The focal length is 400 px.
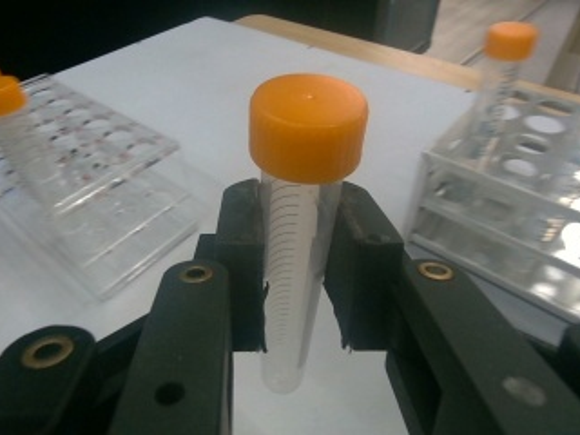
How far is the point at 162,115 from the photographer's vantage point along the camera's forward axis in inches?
15.16

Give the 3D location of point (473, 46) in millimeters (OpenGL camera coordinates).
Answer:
(1009, 944, -2228)

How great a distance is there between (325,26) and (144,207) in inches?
55.52

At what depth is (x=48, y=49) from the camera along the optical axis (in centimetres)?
70.8

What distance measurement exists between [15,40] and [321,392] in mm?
788

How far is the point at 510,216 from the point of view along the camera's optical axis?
20.9 centimetres

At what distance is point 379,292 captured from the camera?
0.078 m

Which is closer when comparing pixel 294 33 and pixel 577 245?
pixel 577 245

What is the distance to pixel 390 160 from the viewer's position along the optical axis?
329 mm

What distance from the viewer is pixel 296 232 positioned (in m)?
0.072

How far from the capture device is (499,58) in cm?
19.2

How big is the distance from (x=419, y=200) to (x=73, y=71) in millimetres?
444

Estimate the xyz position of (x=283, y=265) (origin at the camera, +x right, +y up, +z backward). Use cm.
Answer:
(-0.1, -1.0, -7.9)

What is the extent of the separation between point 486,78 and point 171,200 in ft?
0.621

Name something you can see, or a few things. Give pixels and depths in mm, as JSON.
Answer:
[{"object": "orange-capped tube", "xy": [298, 207], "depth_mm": 68}]

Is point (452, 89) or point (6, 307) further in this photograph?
point (452, 89)

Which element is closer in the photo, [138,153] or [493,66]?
[493,66]

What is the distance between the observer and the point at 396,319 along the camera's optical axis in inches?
3.11
